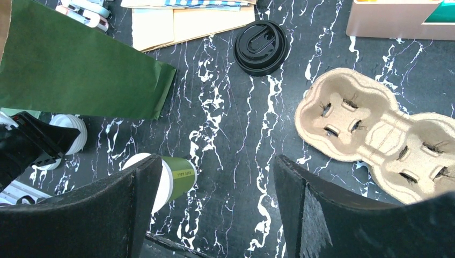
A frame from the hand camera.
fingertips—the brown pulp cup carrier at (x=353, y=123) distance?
Something like 0.247 meters.

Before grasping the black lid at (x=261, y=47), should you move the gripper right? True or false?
True

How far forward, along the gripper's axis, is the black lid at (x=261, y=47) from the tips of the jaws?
0.254 meters from the fingertips.

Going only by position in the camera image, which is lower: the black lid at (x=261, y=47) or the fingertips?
In the camera image, the fingertips appear lower than the black lid at (x=261, y=47).

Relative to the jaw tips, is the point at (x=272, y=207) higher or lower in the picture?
The point at (x=272, y=207) is lower in the picture.

